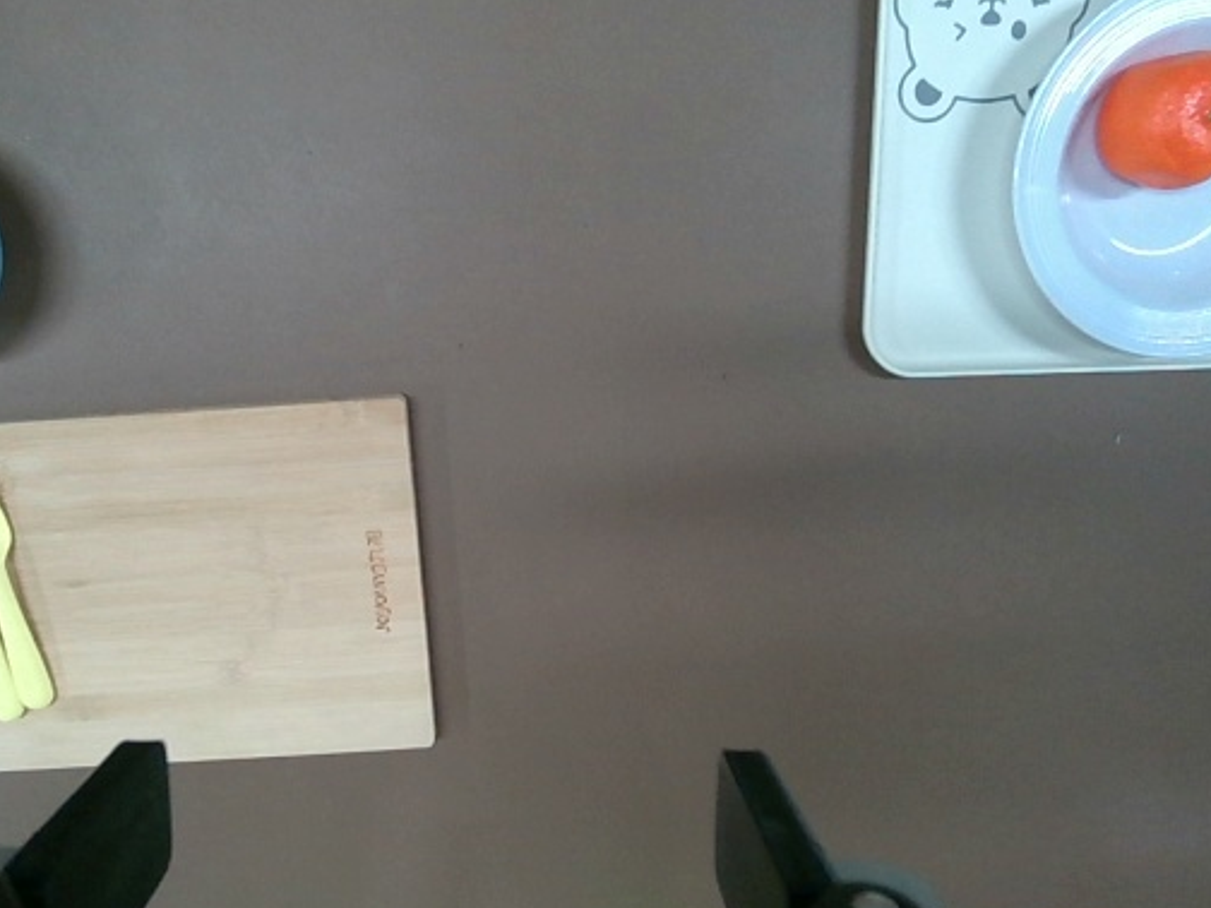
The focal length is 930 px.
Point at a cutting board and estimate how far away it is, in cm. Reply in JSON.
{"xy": [215, 565], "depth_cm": 60.2}
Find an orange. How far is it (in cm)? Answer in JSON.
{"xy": [1180, 114], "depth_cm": 51.3}
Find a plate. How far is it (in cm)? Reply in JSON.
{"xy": [1154, 272], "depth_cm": 57.8}
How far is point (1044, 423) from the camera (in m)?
0.60
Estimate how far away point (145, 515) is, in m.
0.59
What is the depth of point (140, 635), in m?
0.61
